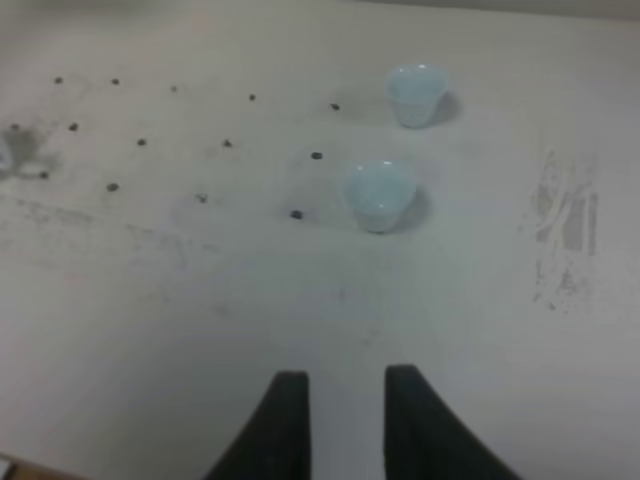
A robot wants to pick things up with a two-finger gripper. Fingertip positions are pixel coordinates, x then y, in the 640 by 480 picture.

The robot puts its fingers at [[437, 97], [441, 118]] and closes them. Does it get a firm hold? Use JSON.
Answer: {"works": false, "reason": "too_narrow"}

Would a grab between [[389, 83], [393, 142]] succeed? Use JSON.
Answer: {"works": true}

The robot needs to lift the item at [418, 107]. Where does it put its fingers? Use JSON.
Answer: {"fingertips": [[371, 104], [455, 109]]}

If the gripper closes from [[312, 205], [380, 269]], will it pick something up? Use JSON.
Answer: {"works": false, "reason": "slips"}

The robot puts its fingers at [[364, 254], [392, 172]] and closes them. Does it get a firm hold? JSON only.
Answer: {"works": true}

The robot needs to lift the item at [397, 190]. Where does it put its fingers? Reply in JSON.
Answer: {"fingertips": [[328, 209], [427, 212]]}

